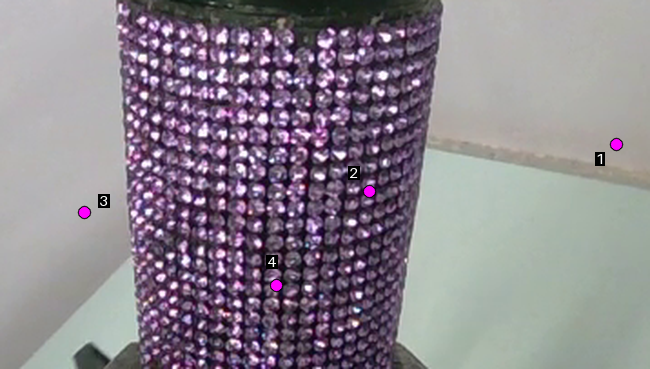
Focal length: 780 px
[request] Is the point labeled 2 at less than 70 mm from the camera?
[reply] No
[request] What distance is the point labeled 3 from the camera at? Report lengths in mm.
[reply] 853 mm
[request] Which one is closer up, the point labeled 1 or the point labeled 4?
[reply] The point labeled 4
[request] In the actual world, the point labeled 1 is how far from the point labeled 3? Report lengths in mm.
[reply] 543 mm
